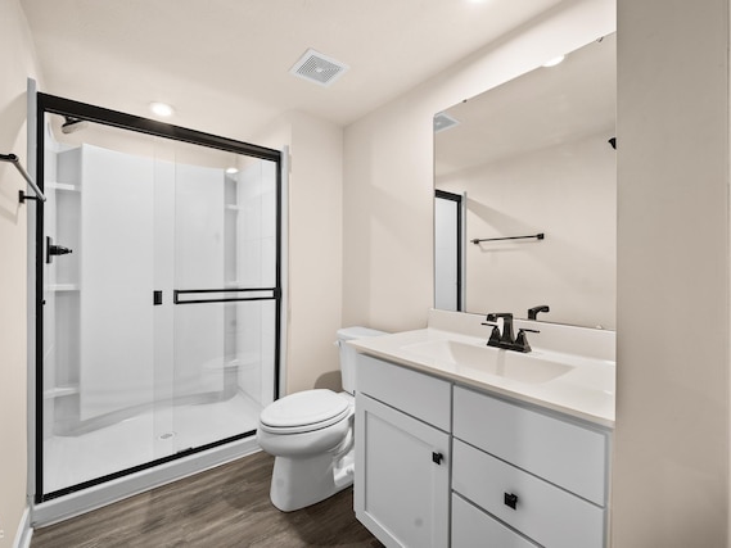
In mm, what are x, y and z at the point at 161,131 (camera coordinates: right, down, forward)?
(-1206, -840, 1880)

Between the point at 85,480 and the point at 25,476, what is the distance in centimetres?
30

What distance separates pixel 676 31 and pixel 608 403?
742mm

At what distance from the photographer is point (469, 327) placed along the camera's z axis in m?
1.66

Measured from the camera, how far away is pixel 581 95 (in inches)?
51.7

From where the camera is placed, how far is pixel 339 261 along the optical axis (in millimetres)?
2540

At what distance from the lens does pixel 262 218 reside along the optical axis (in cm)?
238

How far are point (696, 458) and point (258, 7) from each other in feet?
6.37

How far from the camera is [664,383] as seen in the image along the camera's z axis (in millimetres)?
543

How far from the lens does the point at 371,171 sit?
2.26 metres

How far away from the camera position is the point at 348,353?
2080 mm

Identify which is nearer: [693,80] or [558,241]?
[693,80]

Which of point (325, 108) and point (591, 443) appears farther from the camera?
point (325, 108)

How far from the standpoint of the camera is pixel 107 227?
2107mm

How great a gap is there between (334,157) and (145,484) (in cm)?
239

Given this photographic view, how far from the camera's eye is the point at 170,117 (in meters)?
2.35

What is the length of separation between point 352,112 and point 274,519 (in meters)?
2.46

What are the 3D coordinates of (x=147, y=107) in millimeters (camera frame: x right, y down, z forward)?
(-1509, -1152, 2198)

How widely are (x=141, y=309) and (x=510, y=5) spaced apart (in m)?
2.72

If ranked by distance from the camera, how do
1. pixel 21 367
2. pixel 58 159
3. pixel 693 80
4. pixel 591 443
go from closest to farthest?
pixel 693 80 → pixel 591 443 → pixel 21 367 → pixel 58 159

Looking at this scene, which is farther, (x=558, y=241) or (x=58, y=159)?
(x=58, y=159)

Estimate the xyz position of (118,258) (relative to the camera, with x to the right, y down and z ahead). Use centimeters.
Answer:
(-167, -10, 215)

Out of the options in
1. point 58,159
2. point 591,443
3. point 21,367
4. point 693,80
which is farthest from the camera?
point 58,159
